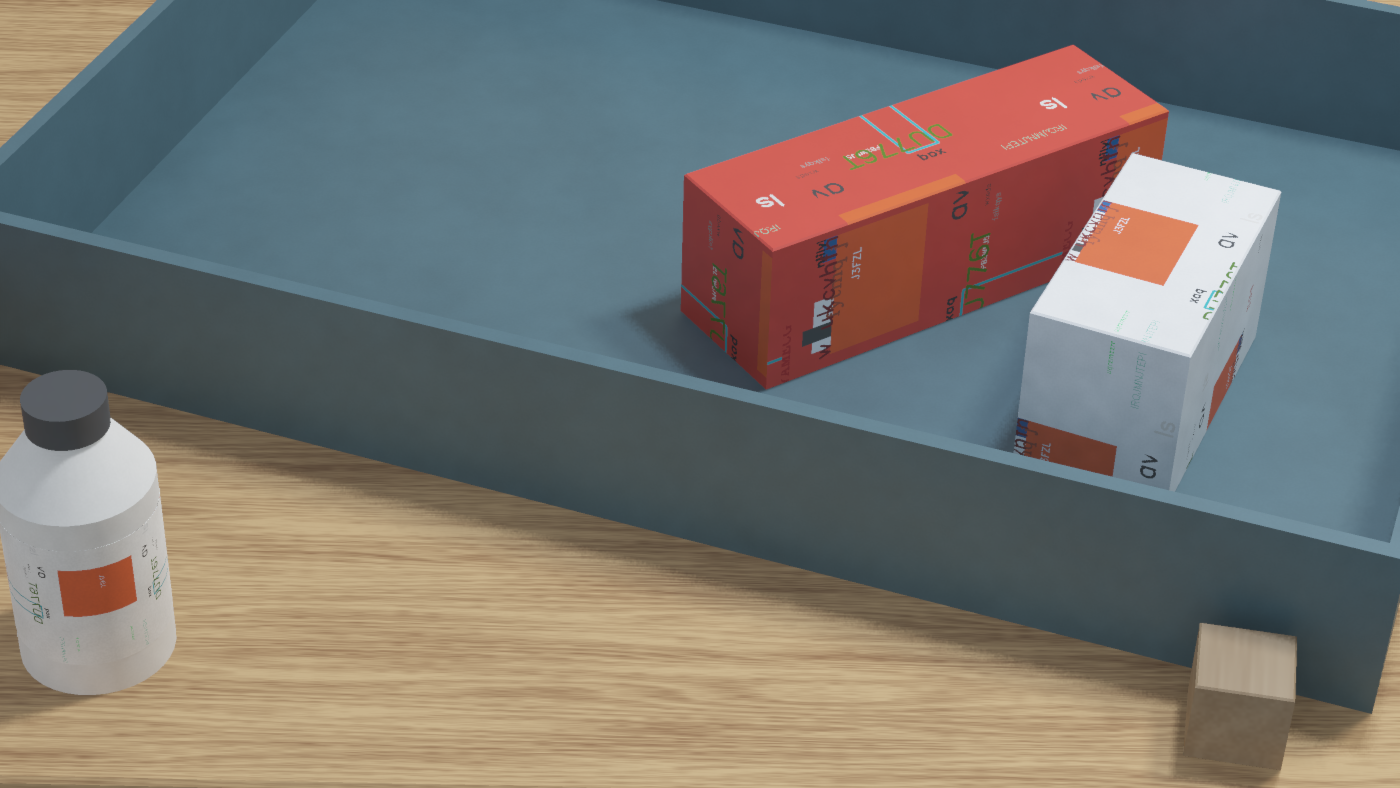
Along the viewing direction, how far away is the box at x=906, y=212? No need to be exact. Reply in plain English.
The camera depth at the box at x=906, y=212 is 1176 millimetres.
how far between the point at x=709, y=252 and the bottle at x=84, y=542
No need to be exact. Reply in plain English.
Measured in 3D, the distance from the point at x=709, y=252 to the bottle at x=84, y=542 is 317 millimetres.
How far off is the point at x=902, y=96 from whoever took this picture? No need to be exact. Reply in plain English.
The estimated depth of the point at x=902, y=96 from the camera is 1378 millimetres.
Tell me how far into the scene the point at x=709, y=252 sits, measured from the camera. No need to be exact. Reply in plain English.
Judging by eye, the point at x=709, y=252 is 1190 millimetres from the camera.
What's the distance from my viewpoint to the block at x=1240, y=696? No need to be exact. Reply in plain English.
In this image, the depth of the block at x=1240, y=696 is roughly 1000 millimetres.
What's the camera depth reading for the bottle at x=84, y=542? No need to be exact. Reply in plain English.
The image puts the bottle at x=84, y=542 at a depth of 991 millimetres.
Tell me how far into the scene the point at x=498, y=293 sits, measured from the camera. No need to be exact. Reply in plain English.
From the lens, the point at x=498, y=293 is about 1238 millimetres away.
